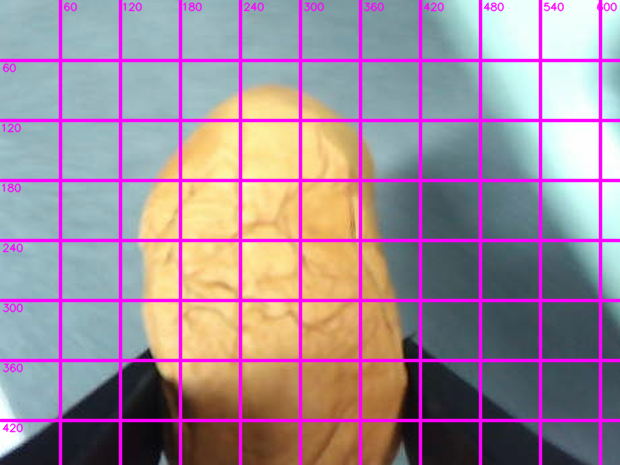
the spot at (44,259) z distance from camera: 0.232m
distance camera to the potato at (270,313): 0.094m
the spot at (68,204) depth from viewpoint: 0.232m
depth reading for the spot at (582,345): 0.225m
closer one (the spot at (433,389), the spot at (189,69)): the spot at (433,389)
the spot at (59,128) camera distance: 0.233m
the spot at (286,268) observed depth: 0.096m
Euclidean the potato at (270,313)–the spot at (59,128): 0.175m
